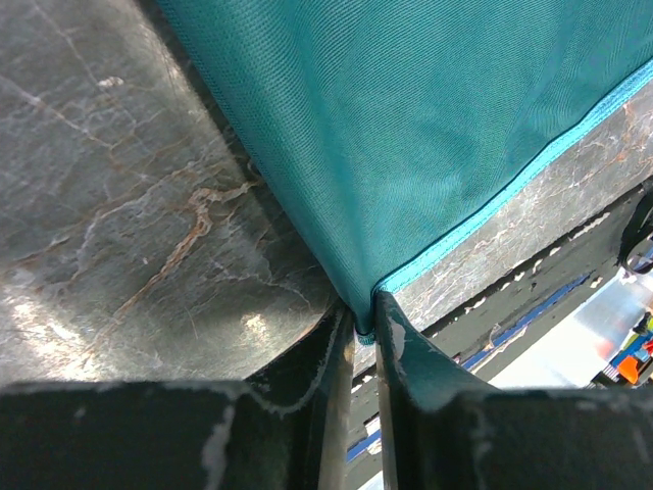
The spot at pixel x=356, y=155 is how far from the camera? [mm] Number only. 111
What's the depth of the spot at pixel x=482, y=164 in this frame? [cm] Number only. 14
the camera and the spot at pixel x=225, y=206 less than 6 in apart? yes
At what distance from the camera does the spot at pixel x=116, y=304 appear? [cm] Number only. 10
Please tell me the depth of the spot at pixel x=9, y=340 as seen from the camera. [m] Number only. 0.09
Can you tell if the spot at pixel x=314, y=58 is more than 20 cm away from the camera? no
